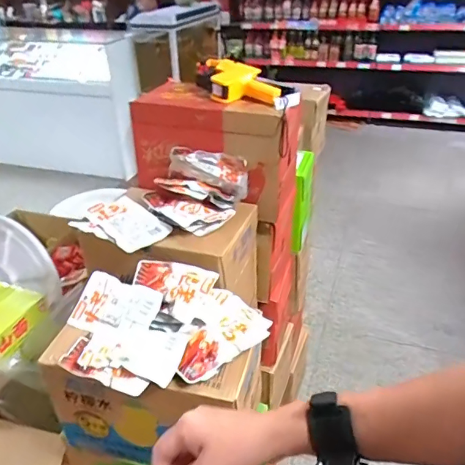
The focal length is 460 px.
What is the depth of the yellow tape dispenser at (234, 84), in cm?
88.4
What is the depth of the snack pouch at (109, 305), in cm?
73.9
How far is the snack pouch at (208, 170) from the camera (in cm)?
86.3
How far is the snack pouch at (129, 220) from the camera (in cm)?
82.3
